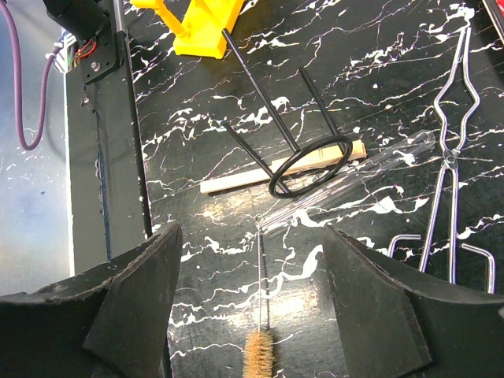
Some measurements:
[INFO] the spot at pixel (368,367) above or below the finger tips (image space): Below.
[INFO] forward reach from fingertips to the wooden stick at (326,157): 132 millimetres.
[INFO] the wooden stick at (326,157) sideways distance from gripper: Right 70 millimetres.
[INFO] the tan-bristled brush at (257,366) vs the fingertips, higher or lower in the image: Lower.
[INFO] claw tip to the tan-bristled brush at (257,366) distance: 180 millimetres.
